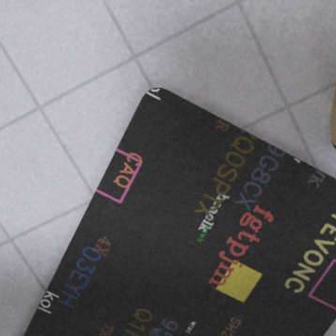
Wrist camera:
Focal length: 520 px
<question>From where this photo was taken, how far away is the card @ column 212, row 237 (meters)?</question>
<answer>approx. 0.100 m</answer>
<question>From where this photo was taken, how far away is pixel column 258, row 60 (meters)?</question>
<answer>approx. 0.089 m</answer>
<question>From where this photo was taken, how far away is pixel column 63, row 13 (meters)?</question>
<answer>approx. 0.090 m</answer>
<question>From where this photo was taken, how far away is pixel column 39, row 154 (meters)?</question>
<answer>approx. 0.099 m</answer>
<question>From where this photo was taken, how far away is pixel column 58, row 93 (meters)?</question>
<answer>approx. 0.094 m</answer>
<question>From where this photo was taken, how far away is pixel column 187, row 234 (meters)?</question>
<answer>approx. 0.100 m</answer>
